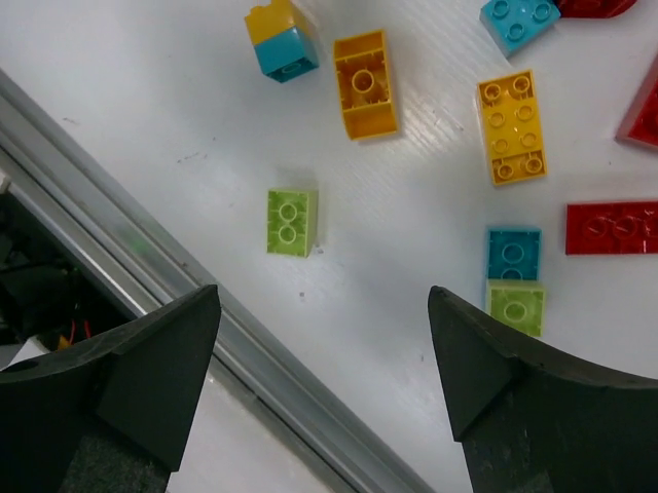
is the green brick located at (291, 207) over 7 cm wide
No.
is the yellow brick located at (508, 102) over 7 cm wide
No.
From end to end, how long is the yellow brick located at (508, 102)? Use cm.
Tip to tip, the yellow brick located at (508, 102) measures about 6.3 cm.
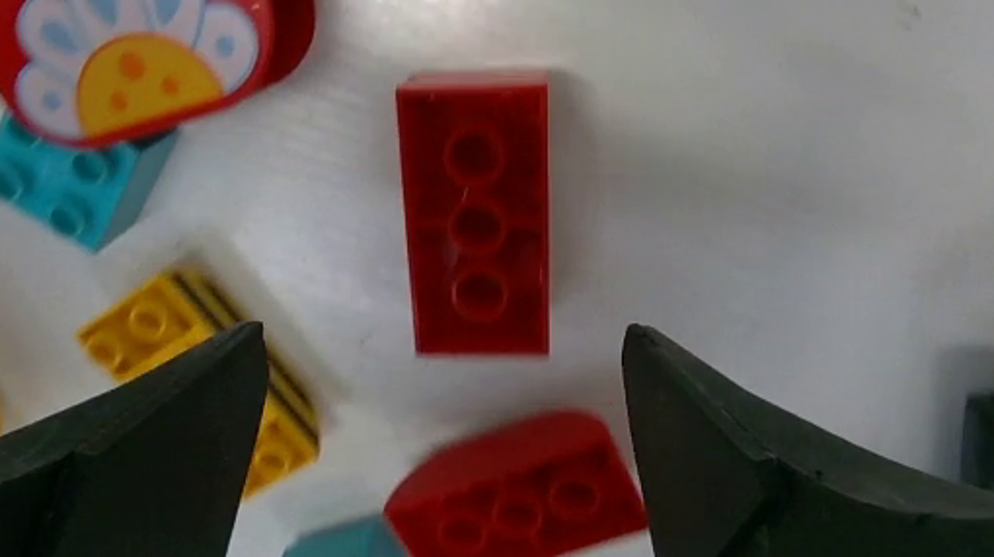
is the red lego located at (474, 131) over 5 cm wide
No.
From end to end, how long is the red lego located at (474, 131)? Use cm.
Tip to tip, the red lego located at (474, 131) measures about 6.4 cm.
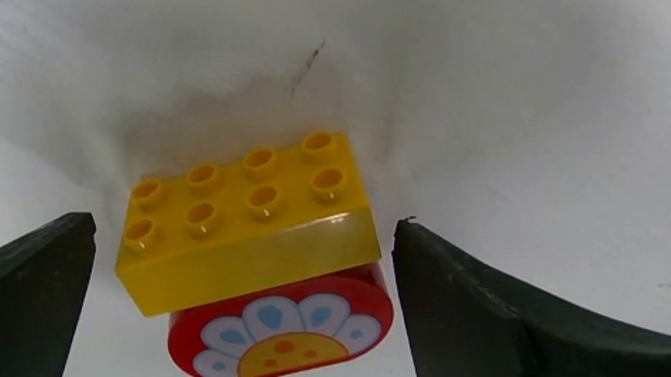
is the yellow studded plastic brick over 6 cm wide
No.
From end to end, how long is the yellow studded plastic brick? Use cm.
Tip to tip, the yellow studded plastic brick measures about 6.2 cm.
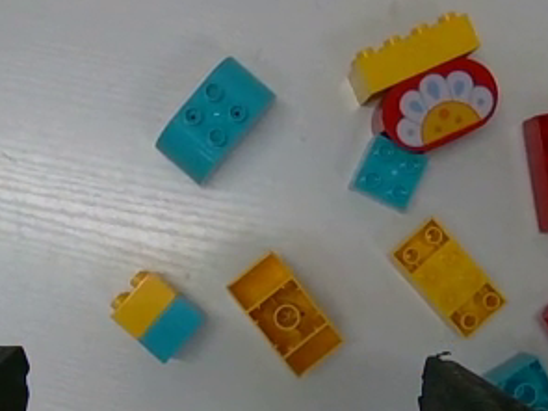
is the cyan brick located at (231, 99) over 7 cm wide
No.
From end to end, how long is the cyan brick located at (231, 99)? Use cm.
Tip to tip, the cyan brick located at (231, 99) measures about 5.9 cm.
